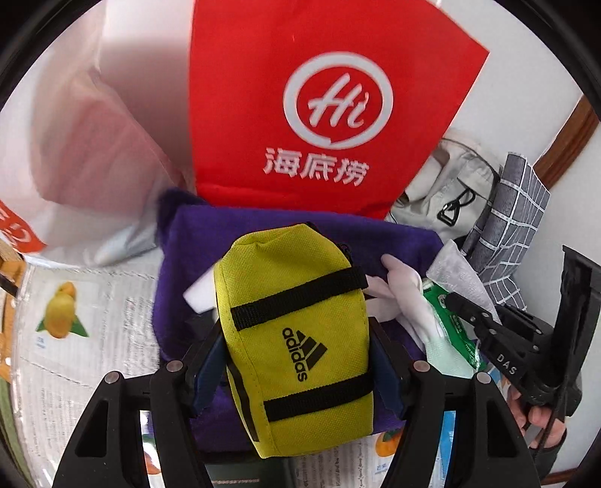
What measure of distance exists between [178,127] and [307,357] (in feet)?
0.874

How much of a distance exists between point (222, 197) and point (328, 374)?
0.194m

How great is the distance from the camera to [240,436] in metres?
0.136

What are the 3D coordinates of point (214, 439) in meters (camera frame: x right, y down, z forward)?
(-0.061, 0.132, 0.125)

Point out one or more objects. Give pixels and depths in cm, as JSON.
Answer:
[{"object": "yellow pouch", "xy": [296, 349], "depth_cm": 9.0}, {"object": "purple cloth", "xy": [250, 220], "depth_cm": 22.2}]

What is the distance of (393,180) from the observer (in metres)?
0.217

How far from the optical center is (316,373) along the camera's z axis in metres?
0.087

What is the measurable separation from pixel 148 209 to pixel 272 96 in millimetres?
149

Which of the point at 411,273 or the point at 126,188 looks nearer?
the point at 126,188

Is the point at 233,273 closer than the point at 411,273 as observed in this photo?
Yes

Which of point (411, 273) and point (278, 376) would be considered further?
point (411, 273)

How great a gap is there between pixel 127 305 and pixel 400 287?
266 mm

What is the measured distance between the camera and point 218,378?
0.083m

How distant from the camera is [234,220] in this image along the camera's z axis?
217 mm

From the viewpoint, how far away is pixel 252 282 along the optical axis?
96mm

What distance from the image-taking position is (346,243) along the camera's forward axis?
0.266 meters

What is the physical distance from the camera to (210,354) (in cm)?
8.1

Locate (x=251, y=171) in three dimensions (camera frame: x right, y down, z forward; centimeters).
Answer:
(-4.1, -8.1, 19.6)
